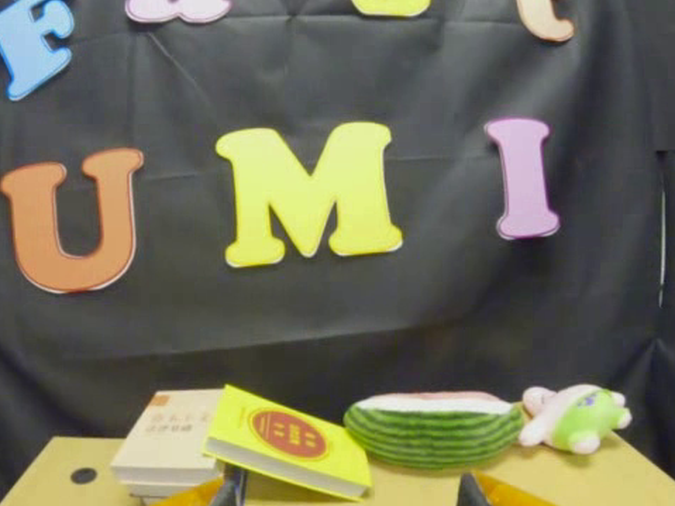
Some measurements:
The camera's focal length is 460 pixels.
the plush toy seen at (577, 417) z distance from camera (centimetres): 63.0
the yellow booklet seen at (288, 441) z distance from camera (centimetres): 64.3
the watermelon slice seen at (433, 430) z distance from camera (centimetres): 64.1
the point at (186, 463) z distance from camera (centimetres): 56.1
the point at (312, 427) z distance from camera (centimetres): 72.5
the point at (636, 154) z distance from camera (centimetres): 94.3
